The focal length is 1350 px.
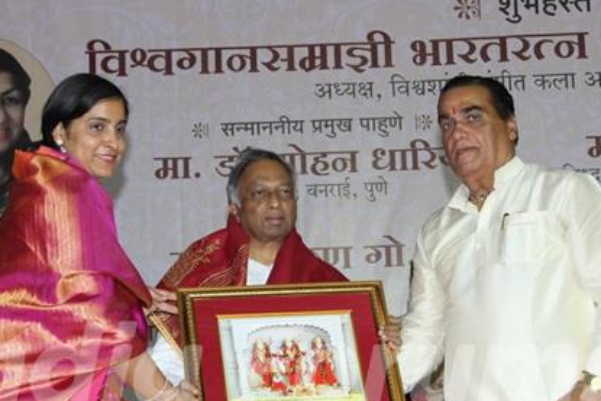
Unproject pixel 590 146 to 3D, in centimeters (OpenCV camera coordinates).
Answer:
(142, -26, 666)

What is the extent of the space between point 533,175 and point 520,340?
51 centimetres

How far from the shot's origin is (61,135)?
3.95m

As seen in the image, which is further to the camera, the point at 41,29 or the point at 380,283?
the point at 41,29

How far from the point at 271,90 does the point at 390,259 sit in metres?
1.03

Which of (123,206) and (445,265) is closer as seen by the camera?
(445,265)

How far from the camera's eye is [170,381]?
3994mm

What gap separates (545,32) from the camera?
6730 millimetres

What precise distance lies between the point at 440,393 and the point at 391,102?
166 cm

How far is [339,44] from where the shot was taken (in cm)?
673

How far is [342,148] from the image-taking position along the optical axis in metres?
6.65

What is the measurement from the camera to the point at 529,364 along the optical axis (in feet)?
12.2

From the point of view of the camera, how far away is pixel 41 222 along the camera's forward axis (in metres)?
3.67

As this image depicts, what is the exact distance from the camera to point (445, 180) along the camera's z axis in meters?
6.64

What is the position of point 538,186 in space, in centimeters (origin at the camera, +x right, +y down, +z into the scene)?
(69, -4, 390)

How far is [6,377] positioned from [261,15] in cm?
355

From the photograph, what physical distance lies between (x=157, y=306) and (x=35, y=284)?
2.39 feet

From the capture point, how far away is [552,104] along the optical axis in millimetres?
6691

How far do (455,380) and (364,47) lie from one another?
3.14 m

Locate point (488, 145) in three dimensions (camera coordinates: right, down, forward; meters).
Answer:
(0.55, -0.16, 3.96)
